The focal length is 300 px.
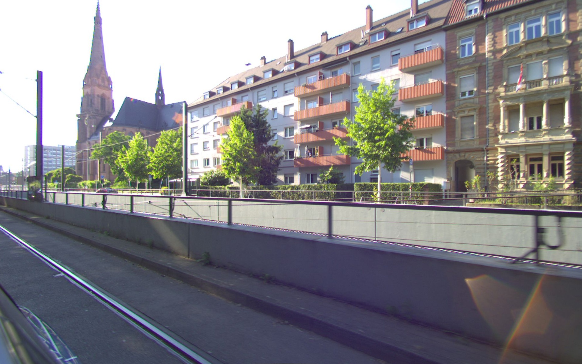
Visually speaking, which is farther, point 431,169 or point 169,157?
point 169,157

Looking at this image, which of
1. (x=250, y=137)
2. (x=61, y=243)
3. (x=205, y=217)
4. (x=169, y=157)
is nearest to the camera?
(x=61, y=243)

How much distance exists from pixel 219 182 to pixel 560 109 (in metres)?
36.6

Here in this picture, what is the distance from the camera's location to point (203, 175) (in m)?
44.0

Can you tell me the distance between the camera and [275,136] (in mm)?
36270

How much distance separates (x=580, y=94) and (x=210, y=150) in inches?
1752

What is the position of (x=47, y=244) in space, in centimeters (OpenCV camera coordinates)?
(-629, 162, 797)

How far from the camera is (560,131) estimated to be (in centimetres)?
2067

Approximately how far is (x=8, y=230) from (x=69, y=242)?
4687 millimetres

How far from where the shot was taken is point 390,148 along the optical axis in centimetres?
1953

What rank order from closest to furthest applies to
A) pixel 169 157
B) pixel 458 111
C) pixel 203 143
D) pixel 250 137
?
1. pixel 458 111
2. pixel 250 137
3. pixel 169 157
4. pixel 203 143

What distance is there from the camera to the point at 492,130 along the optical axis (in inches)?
970

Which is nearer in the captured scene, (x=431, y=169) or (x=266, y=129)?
(x=431, y=169)

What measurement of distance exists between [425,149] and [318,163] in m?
11.7

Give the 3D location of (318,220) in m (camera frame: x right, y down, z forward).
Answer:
(1.40, 1.67, 13.29)

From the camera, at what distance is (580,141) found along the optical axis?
21141 mm

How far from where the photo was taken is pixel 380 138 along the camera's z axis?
772 inches

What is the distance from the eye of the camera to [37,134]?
14943mm

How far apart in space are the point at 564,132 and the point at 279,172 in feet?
92.5

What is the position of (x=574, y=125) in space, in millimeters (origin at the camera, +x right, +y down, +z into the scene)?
(19231, -3581, 20170)

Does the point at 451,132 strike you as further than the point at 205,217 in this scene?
Yes

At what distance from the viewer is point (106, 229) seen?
8.30 metres

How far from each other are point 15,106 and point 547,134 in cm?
3177
